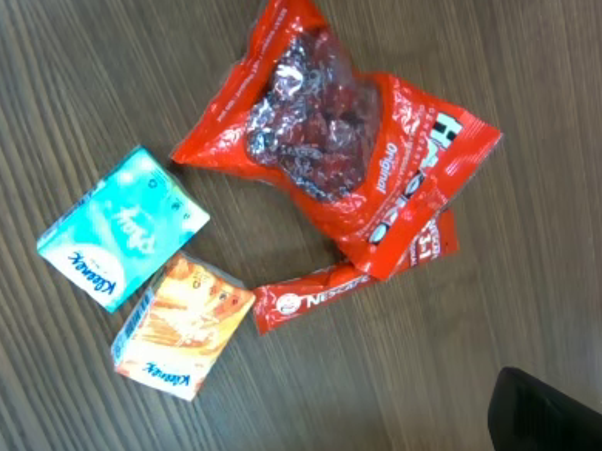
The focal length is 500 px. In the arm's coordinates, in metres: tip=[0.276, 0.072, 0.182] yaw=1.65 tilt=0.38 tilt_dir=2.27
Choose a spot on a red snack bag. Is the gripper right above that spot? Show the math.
Red snack bag: pixel (372, 150)
Going straight down, the gripper lands at: (136, 210)
Gap right in the image ≈ 0.126 m
Gap up in the image ≈ 0.028 m
Image right, in the arm's axes = (cos(yaw), sin(yaw)) = (cos(1.65), sin(1.65)) = (-0.079, 0.997)
Image up, in the arm's axes = (-sin(yaw), cos(yaw)) = (-0.997, -0.079)
Move = gap right × image right + gap up × image up = 0.126 × (-0.079, 0.997) + 0.028 × (-0.997, -0.079) = (-0.038, 0.123) m
Goal = tip + move = (0.276, 0.072) + (-0.038, 0.123) = (0.238, 0.195) m
Length of the move = √((-0.038)² + 0.123²) = 0.129 m
Lined up (within 0.02 m)? 0.129 ≥ 0.02, so no
